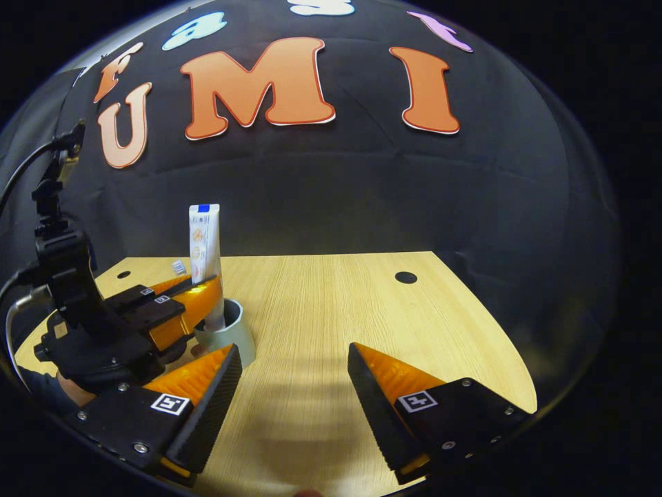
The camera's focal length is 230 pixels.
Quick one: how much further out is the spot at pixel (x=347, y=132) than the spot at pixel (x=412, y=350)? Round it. ~5 inches
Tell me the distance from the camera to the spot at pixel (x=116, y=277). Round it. ~17 inches
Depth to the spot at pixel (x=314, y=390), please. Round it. ~8 inches
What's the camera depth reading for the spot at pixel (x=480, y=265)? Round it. ~24 inches
